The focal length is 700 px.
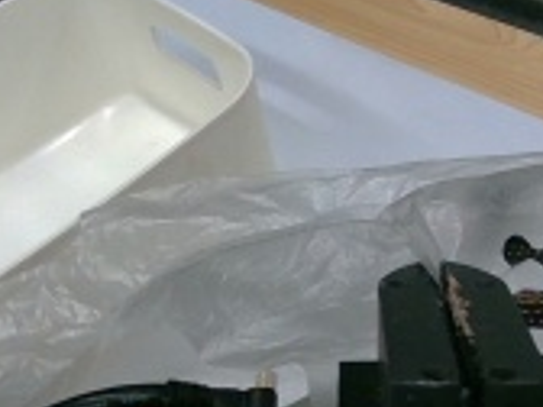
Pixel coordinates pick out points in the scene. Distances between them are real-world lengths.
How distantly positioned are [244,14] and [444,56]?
0.161 m

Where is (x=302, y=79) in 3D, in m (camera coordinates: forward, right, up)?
(0.487, 0.023, 0.084)

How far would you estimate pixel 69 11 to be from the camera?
1.531ft

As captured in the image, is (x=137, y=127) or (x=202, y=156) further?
(x=137, y=127)

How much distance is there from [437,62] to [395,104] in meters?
0.074

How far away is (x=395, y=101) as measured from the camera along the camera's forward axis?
0.449 metres

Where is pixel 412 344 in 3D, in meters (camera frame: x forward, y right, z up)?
(0.084, 0.017, -0.017)

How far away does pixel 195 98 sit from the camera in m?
0.453

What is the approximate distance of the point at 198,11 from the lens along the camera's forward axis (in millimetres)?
579

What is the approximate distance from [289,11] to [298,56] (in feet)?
0.316

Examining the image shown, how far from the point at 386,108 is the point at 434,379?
383mm

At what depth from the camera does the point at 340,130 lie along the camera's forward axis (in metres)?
0.442

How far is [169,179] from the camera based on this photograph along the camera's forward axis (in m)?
0.322

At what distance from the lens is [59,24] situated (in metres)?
0.469

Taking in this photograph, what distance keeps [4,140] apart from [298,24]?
0.220m

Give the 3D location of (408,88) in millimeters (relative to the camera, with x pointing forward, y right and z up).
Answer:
(455, 90, 74)

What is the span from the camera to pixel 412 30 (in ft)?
1.743

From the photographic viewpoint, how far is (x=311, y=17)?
57.2 cm

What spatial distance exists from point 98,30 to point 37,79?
5.0 centimetres
